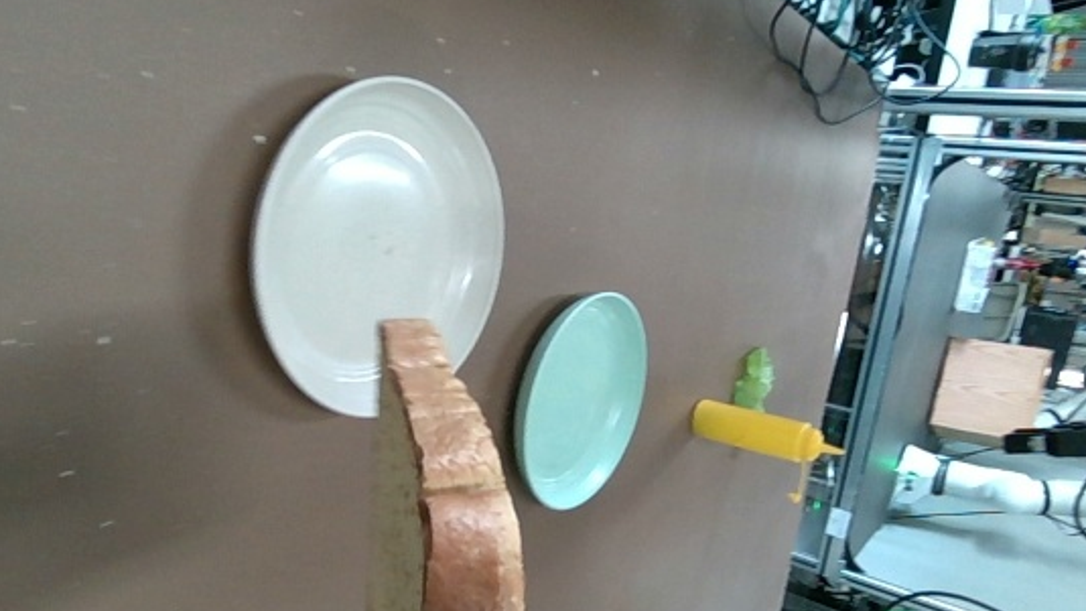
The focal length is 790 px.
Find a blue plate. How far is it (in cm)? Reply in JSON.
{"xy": [585, 374], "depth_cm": 73.9}
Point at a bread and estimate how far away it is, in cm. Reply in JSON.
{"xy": [447, 581], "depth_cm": 13.5}
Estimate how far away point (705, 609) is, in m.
1.27
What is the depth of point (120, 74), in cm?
34.4
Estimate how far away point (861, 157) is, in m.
1.39
